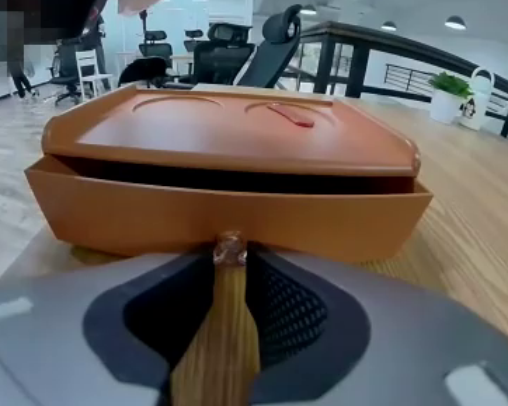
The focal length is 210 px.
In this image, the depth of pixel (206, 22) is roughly 3.628 m.
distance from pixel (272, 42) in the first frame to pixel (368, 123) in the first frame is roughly 0.960 m
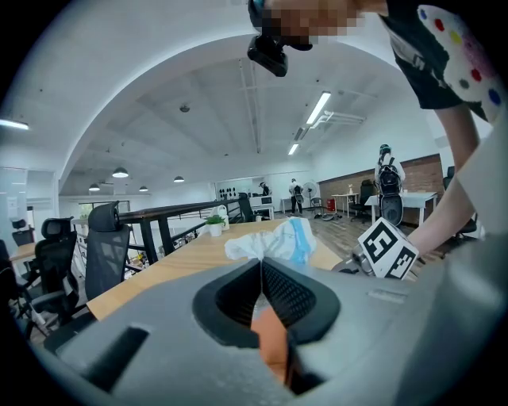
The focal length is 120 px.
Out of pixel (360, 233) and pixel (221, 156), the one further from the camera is pixel (221, 156).
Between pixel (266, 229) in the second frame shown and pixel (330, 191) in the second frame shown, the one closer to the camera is pixel (266, 229) in the second frame shown.
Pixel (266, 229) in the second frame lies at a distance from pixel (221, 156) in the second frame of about 5.540 m.
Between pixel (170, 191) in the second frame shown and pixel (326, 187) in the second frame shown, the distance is 7.581 m.
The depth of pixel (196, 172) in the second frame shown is 5.503 m.
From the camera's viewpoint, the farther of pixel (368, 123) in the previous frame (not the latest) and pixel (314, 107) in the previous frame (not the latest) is pixel (314, 107) in the previous frame (not the latest).
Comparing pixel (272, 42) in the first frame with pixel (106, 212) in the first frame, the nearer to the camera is pixel (106, 212) in the first frame.
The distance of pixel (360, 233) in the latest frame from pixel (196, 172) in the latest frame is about 6.615 m.
